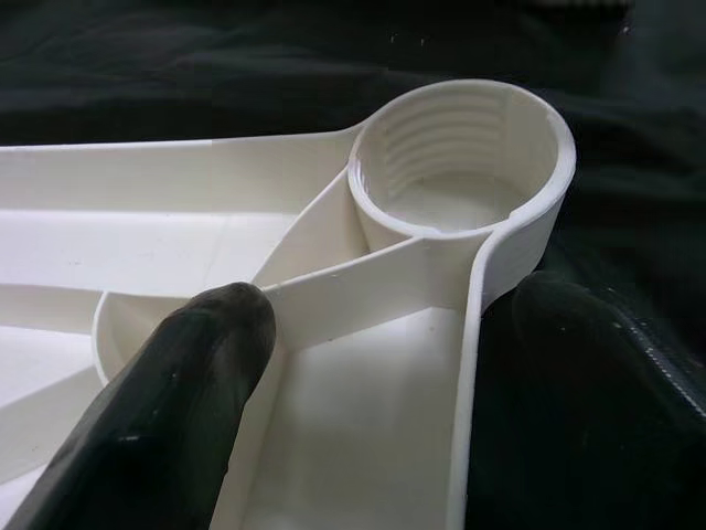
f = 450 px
Which has the larger depth value, point (211,360) or point (571,161)? point (571,161)
Which is nearer to the camera, would you say: point (18,296) or point (221,453)? point (221,453)
How far back from the lens is point (447,112)? (in millimetres) No need to be exact. Just the number. 133
How far into the scene is point (503,88), counting from the camera? (in millimetres) No need to be exact. Just the number. 120
Is the separation between point (222,440) and the camera under 50mm? No
